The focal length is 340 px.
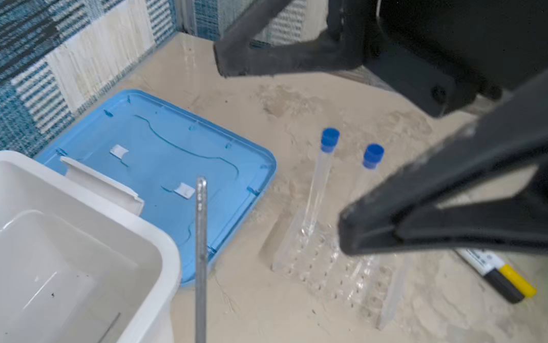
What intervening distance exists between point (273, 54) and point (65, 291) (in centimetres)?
38.5

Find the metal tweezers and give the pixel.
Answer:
(200, 266)

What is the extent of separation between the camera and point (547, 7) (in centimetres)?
11.4

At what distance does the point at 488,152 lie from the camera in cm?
8.2

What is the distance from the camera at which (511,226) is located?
0.352 ft

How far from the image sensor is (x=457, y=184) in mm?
88

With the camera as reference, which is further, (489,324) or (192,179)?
(192,179)

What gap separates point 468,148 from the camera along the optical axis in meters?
0.084

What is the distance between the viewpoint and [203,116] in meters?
0.599

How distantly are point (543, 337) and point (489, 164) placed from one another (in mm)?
435

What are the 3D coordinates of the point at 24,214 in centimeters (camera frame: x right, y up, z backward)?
(-27.4, -4.4, -33.1)

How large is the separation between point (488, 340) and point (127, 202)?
396mm

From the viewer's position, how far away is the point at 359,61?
0.615ft

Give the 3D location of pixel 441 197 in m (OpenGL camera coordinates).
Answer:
(0.037, -0.006, -0.089)

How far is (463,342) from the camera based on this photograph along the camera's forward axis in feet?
1.321

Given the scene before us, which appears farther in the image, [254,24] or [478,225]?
[254,24]

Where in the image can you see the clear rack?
(333, 266)

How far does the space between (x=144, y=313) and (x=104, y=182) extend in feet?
0.414

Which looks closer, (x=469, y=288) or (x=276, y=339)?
(x=276, y=339)
